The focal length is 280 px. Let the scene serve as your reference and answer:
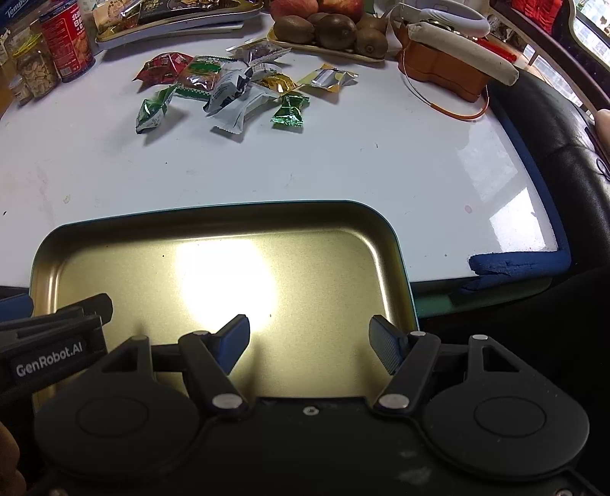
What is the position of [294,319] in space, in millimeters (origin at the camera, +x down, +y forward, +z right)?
(51, 207, -14)

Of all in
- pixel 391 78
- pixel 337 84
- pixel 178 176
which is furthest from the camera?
pixel 391 78

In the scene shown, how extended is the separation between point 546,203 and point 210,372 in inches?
18.00

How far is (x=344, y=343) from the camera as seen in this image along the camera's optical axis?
0.204m

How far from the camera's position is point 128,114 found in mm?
269

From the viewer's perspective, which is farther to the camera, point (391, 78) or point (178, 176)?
point (391, 78)

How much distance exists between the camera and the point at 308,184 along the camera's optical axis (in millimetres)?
260

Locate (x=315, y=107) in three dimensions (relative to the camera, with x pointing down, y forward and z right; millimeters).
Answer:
(-166, 304, 3)

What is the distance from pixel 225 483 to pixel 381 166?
29.1 cm

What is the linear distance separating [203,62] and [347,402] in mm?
385

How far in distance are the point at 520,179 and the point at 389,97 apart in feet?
0.735

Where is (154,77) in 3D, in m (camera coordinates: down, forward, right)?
(-0.230, 0.284, -0.212)

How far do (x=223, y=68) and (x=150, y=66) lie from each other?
0.103 meters

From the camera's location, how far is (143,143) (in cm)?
25.4

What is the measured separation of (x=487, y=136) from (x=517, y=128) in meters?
0.094

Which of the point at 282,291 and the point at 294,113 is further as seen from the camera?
the point at 294,113

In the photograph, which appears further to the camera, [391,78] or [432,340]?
[391,78]

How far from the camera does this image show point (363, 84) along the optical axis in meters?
0.339

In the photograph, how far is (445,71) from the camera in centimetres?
34.8

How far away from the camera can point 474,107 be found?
0.374m

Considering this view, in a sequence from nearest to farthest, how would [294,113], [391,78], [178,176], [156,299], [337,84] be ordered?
[156,299] < [178,176] < [294,113] < [337,84] < [391,78]

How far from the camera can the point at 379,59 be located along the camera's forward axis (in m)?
0.354

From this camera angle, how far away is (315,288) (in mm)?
218
